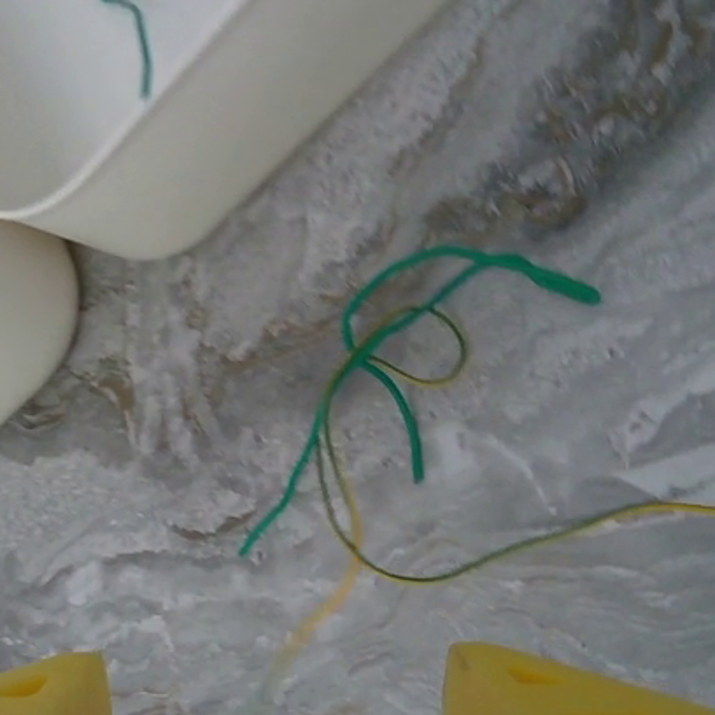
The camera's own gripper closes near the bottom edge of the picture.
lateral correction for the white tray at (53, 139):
left
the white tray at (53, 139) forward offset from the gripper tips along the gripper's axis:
27.2cm
